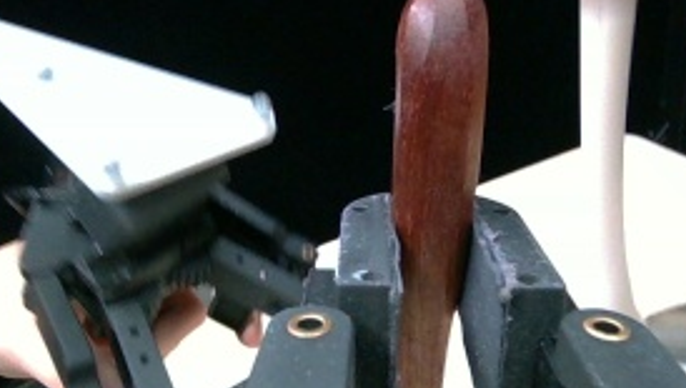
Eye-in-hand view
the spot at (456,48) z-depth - 0.078 meters.
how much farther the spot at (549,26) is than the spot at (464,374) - 0.874 meters.
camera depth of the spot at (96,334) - 0.197 meters.
